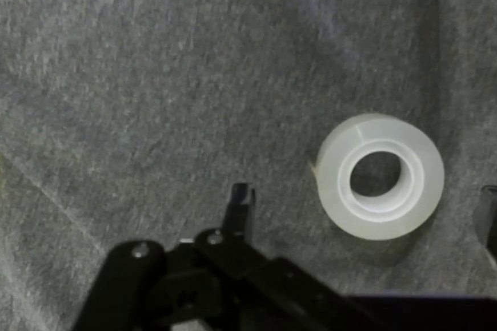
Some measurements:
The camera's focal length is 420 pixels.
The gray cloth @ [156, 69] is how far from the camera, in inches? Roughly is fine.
7 in

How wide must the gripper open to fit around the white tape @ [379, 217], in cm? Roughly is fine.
6 cm

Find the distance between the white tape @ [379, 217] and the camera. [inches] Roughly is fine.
7 in

